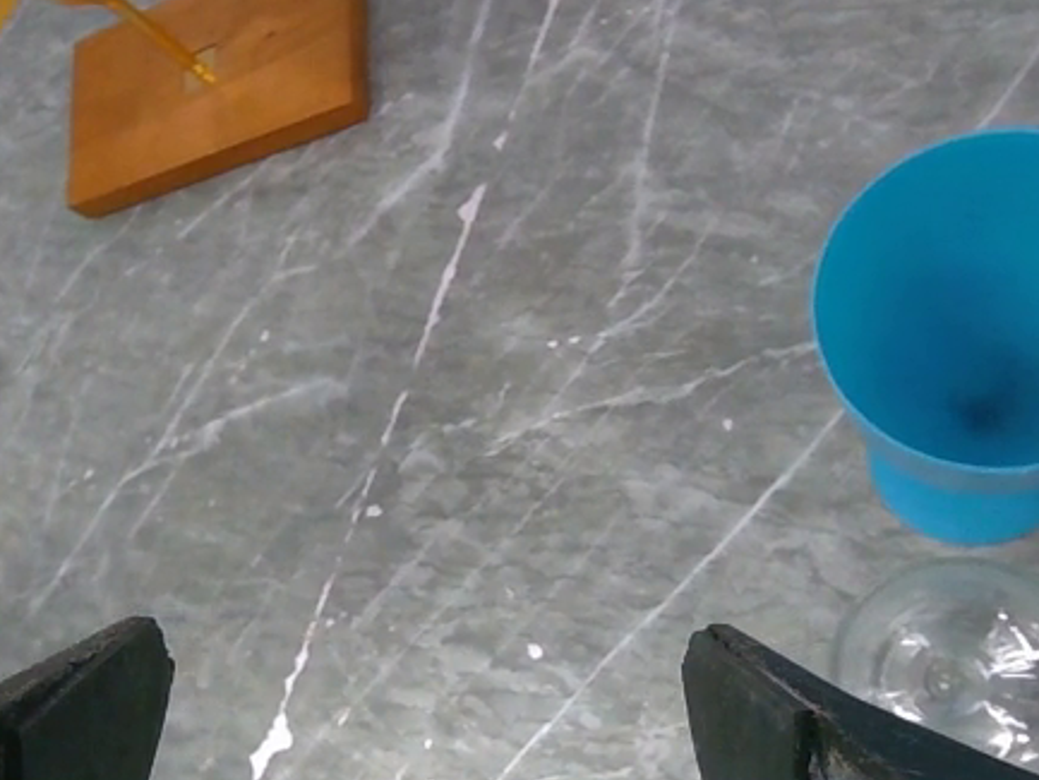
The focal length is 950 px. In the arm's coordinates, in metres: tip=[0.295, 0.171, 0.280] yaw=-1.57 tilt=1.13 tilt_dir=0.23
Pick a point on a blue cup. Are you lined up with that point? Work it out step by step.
Blue cup: pixel (1011, 298)
Spot straight below the gripper: (748, 678)
Error right in the image ≈ 0.100 m
Error up in the image ≈ 0.108 m
Image right, in the arm's axes = (cos(yaw), sin(yaw)) = (cos(-1.57), sin(-1.57)) = (0.001, -1.000)
Image up, in the arm's axes = (-sin(yaw), cos(yaw)) = (1.000, 0.001)
Move = error right × image right + error up × image up = 0.100 × (0.001, -1.000) + 0.108 × (1.000, 0.001) = (0.108, -0.100) m
Target = tip + move = (0.295, 0.171) + (0.108, -0.100) = (0.403, 0.071) m
Length of the move = √(0.108² + (-0.100)²) = 0.147 m
Lined up (within 0.02 m)? 0.147 ≥ 0.02, so no
